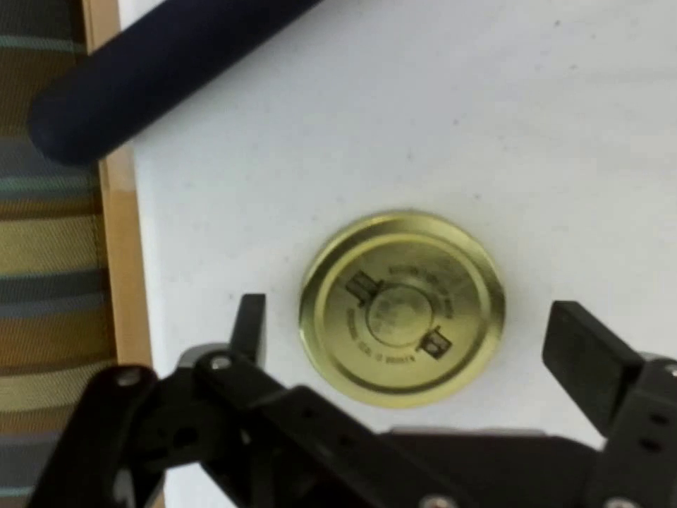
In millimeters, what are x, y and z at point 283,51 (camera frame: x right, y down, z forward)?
(-17, -61, 155)

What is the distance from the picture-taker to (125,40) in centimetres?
12.9

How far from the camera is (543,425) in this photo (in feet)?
0.640

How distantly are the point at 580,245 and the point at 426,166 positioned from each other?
2.31 inches

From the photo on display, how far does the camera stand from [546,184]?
169mm

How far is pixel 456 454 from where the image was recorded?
9.2cm

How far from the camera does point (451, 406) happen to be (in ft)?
0.630

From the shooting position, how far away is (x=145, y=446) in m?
0.096

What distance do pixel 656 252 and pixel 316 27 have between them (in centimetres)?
13.2

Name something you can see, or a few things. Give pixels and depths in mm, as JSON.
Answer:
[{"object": "lid", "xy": [402, 310], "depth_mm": 175}]

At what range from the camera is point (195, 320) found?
180 mm

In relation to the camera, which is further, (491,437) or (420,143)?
(420,143)

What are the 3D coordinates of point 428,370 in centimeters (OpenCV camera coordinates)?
(3.1, 4.1, 18.1)

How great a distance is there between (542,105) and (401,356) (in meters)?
0.092

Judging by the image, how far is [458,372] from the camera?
0.595ft

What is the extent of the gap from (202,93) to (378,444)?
0.391ft

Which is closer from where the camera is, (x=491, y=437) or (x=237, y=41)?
(x=491, y=437)

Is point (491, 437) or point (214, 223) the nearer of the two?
point (491, 437)
